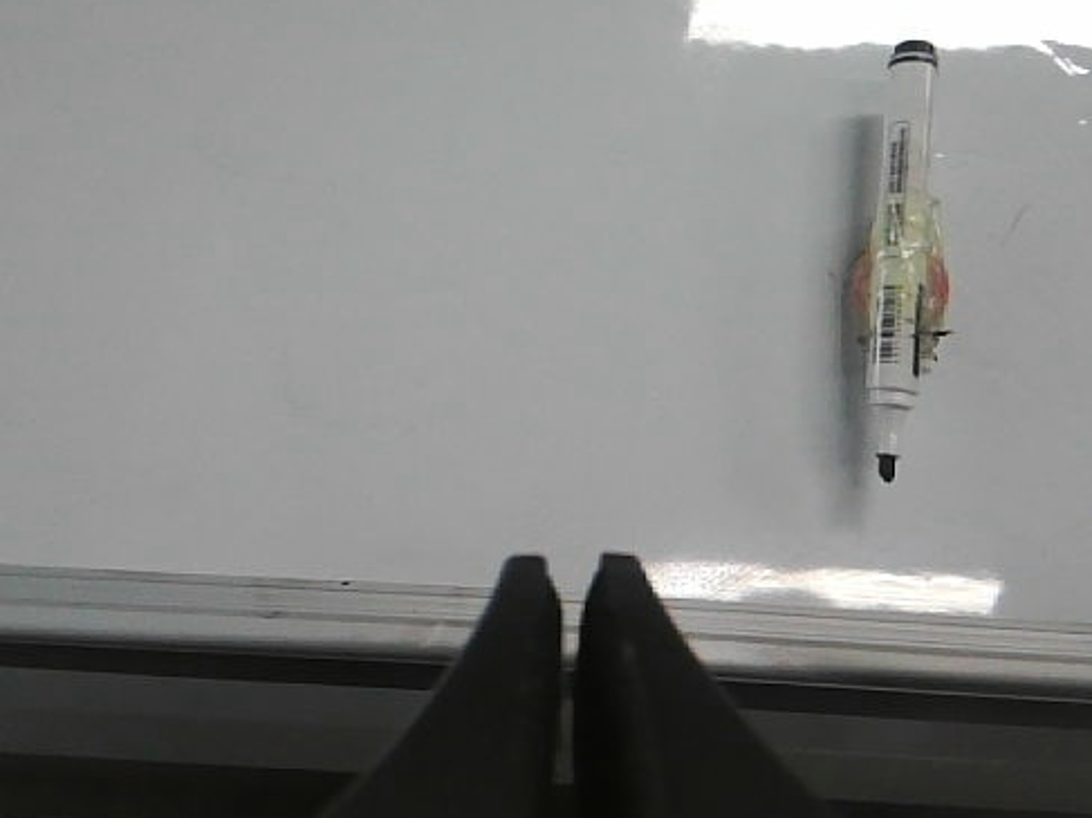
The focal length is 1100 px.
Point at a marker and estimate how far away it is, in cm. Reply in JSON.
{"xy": [904, 243], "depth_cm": 32.8}
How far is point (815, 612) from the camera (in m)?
0.323
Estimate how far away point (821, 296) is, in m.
0.350
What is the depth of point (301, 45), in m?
0.368
